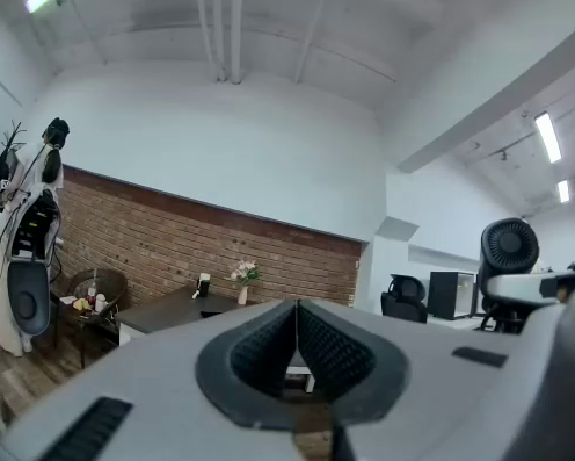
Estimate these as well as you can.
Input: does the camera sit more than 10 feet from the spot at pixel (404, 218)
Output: no
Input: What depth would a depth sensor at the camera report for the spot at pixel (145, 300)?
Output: 3.9 feet
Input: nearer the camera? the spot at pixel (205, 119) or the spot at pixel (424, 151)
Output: the spot at pixel (424, 151)
